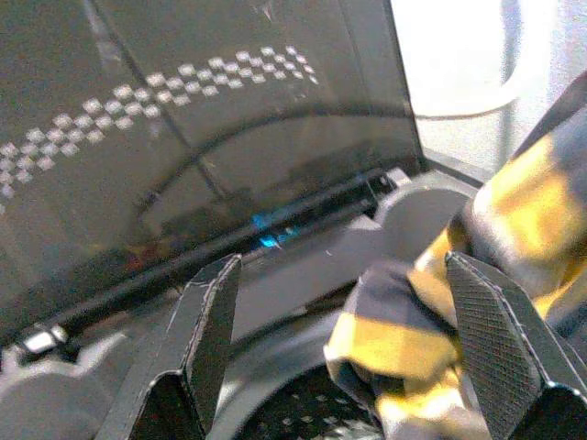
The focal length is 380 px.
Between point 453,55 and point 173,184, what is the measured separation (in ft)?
1.230

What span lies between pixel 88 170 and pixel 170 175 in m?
0.057

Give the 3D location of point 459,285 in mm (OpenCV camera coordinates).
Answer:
(45, 18, 104)

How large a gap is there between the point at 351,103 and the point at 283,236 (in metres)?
0.130

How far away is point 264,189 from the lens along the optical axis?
0.325 metres

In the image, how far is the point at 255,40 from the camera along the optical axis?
27.0cm

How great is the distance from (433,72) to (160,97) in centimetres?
34.2

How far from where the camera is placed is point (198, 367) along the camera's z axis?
73 millimetres

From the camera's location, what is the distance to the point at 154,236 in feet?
1.027

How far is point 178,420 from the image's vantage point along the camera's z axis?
71 mm

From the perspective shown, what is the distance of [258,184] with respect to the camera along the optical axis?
0.321 m

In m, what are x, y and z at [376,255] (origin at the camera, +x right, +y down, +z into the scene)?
(0.073, 0.033, 0.343)

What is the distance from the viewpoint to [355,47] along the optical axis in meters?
0.292

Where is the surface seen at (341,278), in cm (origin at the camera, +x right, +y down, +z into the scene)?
(4.2, 5.5, 35.0)

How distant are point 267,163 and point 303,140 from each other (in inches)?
1.40

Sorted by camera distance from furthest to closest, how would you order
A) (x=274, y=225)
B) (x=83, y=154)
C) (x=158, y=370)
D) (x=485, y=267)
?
(x=274, y=225)
(x=83, y=154)
(x=485, y=267)
(x=158, y=370)

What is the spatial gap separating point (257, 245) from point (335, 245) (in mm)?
71

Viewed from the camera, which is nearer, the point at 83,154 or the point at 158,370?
the point at 158,370

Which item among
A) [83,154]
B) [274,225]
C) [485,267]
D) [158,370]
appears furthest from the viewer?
[274,225]

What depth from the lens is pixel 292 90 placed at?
0.294m

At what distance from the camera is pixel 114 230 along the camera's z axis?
0.984 ft

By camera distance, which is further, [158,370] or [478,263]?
[478,263]

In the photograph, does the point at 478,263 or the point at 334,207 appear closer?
the point at 478,263
